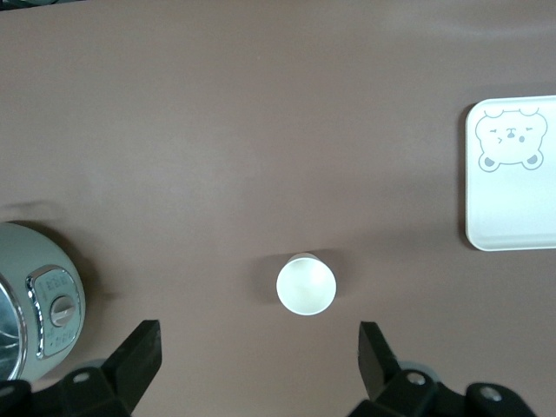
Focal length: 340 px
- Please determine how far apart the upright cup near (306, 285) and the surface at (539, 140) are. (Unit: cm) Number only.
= 40.7
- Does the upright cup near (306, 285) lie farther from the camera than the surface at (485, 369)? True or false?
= False
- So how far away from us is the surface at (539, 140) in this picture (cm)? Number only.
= 49.3
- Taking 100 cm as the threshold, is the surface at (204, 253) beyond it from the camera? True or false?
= False
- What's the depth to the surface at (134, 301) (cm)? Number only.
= 53.4
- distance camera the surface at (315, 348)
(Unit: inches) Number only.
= 20.9
